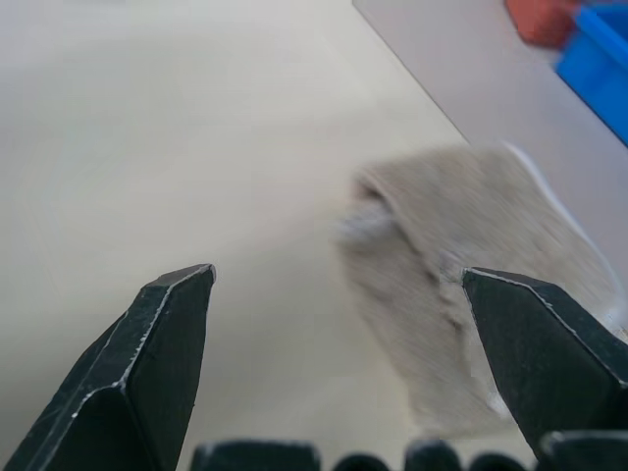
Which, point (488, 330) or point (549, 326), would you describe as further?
point (488, 330)

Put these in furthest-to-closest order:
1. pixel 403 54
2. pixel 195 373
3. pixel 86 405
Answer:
pixel 403 54, pixel 195 373, pixel 86 405

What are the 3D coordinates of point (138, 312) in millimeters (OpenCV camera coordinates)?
(-30, 14, 69)

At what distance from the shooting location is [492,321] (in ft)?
0.29

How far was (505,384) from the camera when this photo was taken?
0.270 ft

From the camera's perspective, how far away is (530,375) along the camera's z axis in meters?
0.07

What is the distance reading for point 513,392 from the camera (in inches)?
3.12

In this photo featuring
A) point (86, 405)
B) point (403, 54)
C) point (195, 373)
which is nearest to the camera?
point (86, 405)

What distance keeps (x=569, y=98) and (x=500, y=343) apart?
1.328ft

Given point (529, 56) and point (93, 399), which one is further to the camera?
point (529, 56)

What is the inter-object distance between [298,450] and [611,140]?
439mm

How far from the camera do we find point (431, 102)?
1.086 ft

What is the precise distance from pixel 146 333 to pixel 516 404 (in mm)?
72

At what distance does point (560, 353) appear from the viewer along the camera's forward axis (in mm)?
66

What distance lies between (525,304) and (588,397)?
19mm

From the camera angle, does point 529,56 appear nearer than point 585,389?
No

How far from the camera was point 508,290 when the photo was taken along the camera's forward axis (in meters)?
0.08

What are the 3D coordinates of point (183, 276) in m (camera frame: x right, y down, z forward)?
(-0.028, 0.009, 0.087)

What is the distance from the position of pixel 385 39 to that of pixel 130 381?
1.268ft

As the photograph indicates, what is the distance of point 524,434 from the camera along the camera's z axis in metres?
0.08

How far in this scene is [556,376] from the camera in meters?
0.07

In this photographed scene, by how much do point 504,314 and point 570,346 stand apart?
1.9cm

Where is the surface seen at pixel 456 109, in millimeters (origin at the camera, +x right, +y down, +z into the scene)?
(126, -108, 334)
